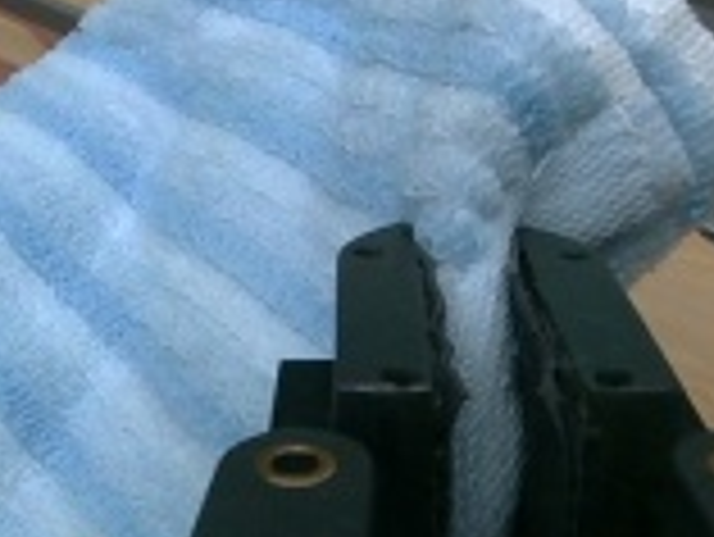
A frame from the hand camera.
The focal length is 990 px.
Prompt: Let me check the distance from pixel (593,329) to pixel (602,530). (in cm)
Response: approximately 1.7 centimeters

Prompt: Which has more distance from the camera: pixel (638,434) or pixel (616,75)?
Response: pixel (616,75)

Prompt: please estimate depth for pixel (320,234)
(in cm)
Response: approximately 13.1 centimeters

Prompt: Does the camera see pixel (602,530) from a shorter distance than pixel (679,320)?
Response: yes

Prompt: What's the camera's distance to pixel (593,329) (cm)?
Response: approximately 8.4 centimeters

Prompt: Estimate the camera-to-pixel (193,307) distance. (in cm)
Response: approximately 13.2 centimeters

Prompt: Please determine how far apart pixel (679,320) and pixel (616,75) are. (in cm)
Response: approximately 23.8 centimeters

